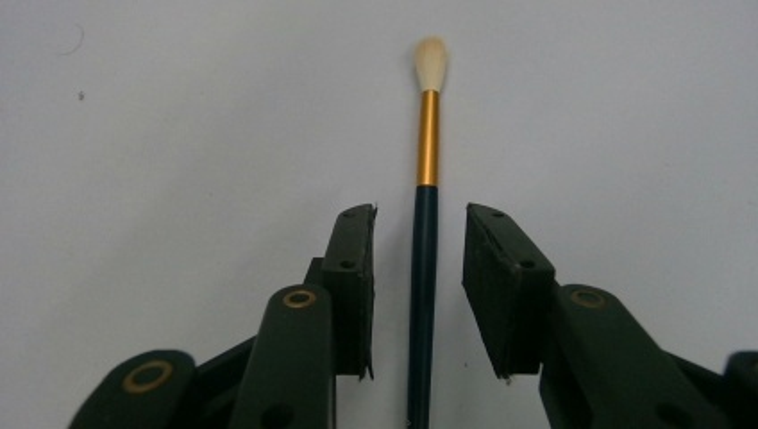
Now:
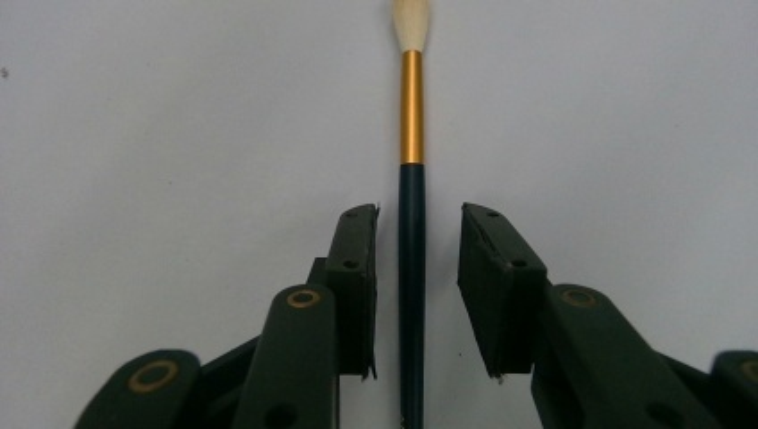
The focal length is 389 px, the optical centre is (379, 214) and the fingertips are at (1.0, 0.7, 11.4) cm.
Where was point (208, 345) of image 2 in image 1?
[206, 346]
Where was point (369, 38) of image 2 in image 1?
[393, 79]
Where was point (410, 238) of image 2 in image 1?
[422, 253]
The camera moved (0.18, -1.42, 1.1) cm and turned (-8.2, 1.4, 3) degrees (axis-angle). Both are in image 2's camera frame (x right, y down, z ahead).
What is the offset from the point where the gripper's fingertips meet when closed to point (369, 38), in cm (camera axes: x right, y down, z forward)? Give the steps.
Match in image 1: (393, 79)
Lens distortion: small
Corrected for the turn = (393, 79) rotated by (8.2, -1.4, -3) degrees = (375, 13)
Shift in y = 13 - 38 = -25 px
Pixels from centre = 13 - 214 = -201 px
Depth = (focal length * move down - pixels from centre * move ahead) / shift = (389 * (-1.42) - (-201) * 1.1) / (-25) = (-552.38 - (-221.1)) / (-25) = -331.28 / (-25) = 13.3 cm
Right of the camera = (x - centre x) * depth / focal length = (369 - 379) * 13.3 / 389 = -0.3 cm
Down from the camera = (y - centre y) * depth / focal length = (38 - 214) * 13.3 / 389 = -6.0 cm
From the fingertips = (right, down, depth) - fingertips = (-0.3, -6.0, 13.3) - (1.0, 0.7, 11.4) = (-1.3, -6.7, 1.9) cm
Between the fingers? no
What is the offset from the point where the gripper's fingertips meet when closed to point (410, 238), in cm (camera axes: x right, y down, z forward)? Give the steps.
Match in image 1: (422, 253)
Lens distortion: small
Corrected for the turn = (422, 253) rotated by (8.2, -1.4, -3) degrees = (413, 195)
Shift in y = 195 - 238 = -43 px
Pixels from centre = 195 - 214 = -19 px
Depth = (focal length * move down - pixels from centre * move ahead) / shift = (389 * (-1.42) - (-19) * 1.1) / (-43) = (-552.38 - (-20.9)) / (-43) = -531.48 / (-43) = 12.4 cm
Right of the camera = (x - centre x) * depth / focal length = (410 - 379) * 12.4 / 389 = 1.0 cm
Down from the camera = (y - centre y) * depth / focal length = (238 - 214) * 12.4 / 389 = 0.8 cm
From the fingertips = (right, down, depth) - fingertips = (1.0, 0.8, 12.4) - (1.0, 0.7, 11.4) = (0.0, 0.1, 1.0) cm
Between the fingers? maybe
